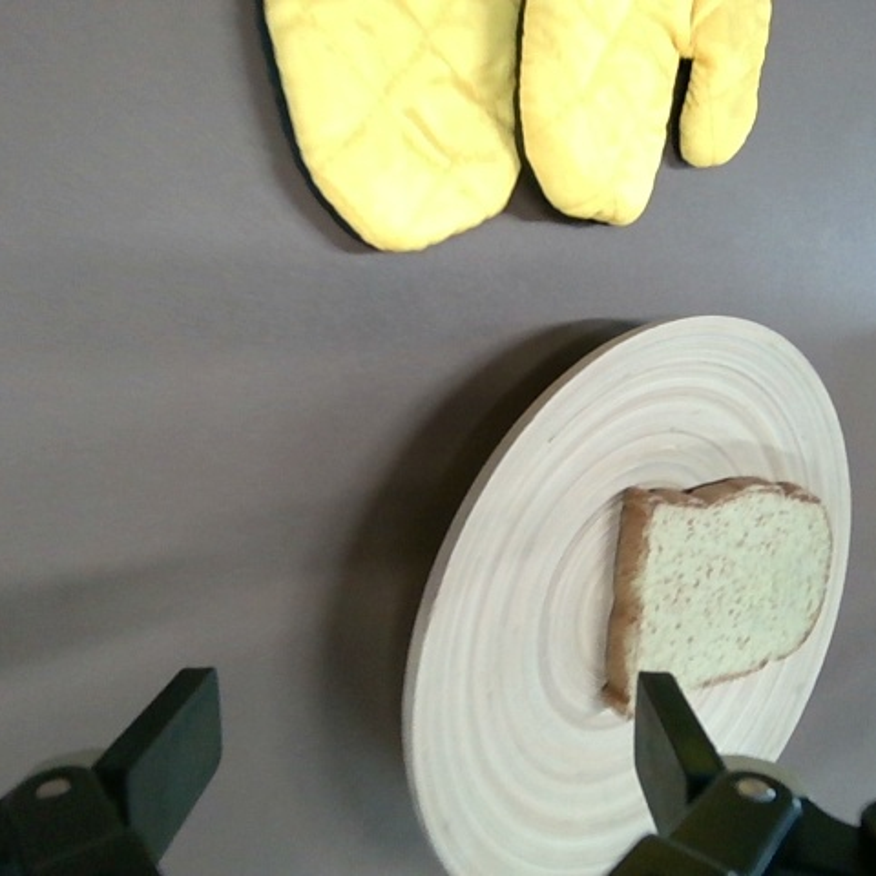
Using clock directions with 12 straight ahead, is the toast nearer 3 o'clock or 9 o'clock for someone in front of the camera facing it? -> 9 o'clock
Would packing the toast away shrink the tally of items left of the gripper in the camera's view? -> no
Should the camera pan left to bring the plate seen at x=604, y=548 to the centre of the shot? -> no
